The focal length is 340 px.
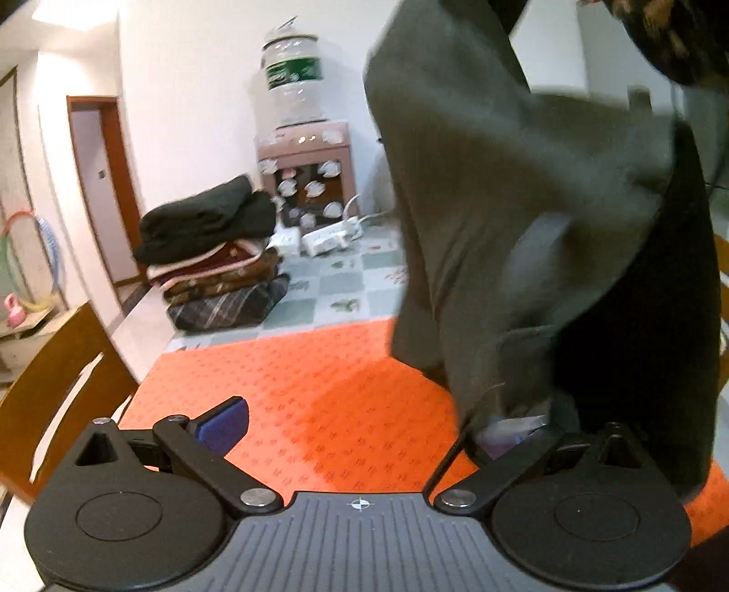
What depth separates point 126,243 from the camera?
313.0 centimetres

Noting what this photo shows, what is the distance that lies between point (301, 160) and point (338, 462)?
831 millimetres

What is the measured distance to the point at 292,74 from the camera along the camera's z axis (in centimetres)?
79.3

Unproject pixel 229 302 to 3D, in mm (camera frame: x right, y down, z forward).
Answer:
(-231, -27, 578)

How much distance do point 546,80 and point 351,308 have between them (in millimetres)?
1263

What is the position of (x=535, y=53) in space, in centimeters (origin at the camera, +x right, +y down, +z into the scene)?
(70.1, -105.1, 91.9)

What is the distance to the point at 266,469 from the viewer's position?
343 mm

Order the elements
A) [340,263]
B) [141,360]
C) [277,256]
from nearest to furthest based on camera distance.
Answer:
[277,256], [340,263], [141,360]

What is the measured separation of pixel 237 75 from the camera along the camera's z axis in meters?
0.918

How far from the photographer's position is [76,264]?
77.48 inches

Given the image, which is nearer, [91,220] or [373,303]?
[373,303]

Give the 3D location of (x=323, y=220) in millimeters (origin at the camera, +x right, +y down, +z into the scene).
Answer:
(-109, -292, 994)

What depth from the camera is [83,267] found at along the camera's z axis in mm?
2048

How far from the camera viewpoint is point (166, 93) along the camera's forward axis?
2.964 feet

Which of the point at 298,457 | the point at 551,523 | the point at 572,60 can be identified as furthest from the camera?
the point at 572,60

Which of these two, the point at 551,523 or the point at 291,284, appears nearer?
the point at 551,523

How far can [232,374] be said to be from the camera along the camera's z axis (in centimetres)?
49.4

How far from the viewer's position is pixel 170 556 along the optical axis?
3.9 centimetres

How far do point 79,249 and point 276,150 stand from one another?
2.292 meters

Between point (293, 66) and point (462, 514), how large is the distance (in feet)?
3.530

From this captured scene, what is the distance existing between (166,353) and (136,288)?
3345 millimetres

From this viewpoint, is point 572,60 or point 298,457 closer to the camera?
point 298,457

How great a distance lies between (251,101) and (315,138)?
36.9 cm
